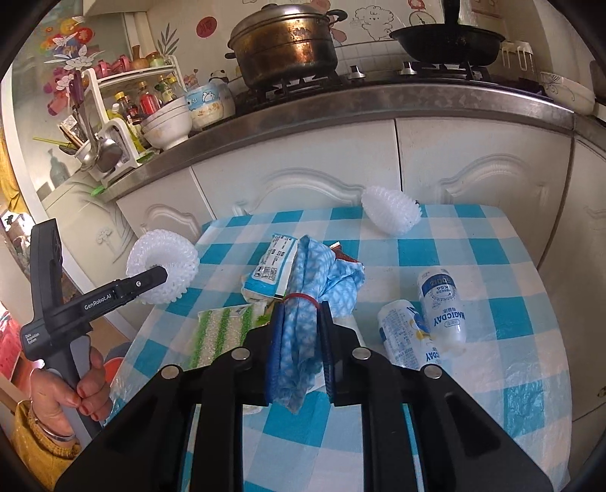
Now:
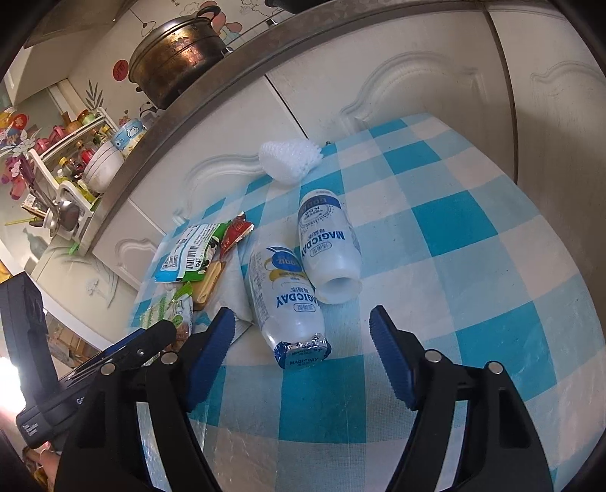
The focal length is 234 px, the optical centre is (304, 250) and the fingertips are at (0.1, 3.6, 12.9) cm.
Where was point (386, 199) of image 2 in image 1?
[472, 284]
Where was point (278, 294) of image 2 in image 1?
[426, 351]
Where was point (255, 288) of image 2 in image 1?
[401, 341]
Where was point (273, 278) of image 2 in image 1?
[420, 337]
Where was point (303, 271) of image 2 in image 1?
[430, 332]
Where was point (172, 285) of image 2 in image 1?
[263, 298]
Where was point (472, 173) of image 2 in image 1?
[528, 284]
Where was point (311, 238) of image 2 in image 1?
[446, 313]
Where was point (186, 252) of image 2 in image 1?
[287, 268]
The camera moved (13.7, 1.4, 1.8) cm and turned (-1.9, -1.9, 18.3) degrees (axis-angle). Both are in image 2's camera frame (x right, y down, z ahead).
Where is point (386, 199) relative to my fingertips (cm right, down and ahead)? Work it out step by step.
Same point in image 1: (472, 284)
Lens distortion: too large to triangulate
Depth ≈ 20.5 cm
Right of the camera ≈ 7.6 cm
Down from the camera ≈ -4.7 cm
From the fingertips = (right, down, depth) − fingertips = (7.6, -4.7, 20.5) − (0.1, 3.6, 12.9) = (7.5, -8.3, 7.6) cm
Would the fingertips close on that exact spot? no
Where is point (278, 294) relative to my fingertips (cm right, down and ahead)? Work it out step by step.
Same point in image 1: (426, 351)
Lens distortion: too large to triangulate
Depth ≈ 13.7 cm
Right of the camera = (x − centre x) × depth / focal length = (278 − 304) × 13.7 / 234 = -1.5 cm
Down from the camera = (y − centre y) × depth / focal length = (294 − 250) × 13.7 / 234 = 2.6 cm
From the fingertips = (right, down, depth) − fingertips = (-1.5, 2.6, 13.7) − (0.1, 3.6, 12.9) = (-1.6, -1.0, 0.8) cm
Would the fingertips close on that exact spot? maybe
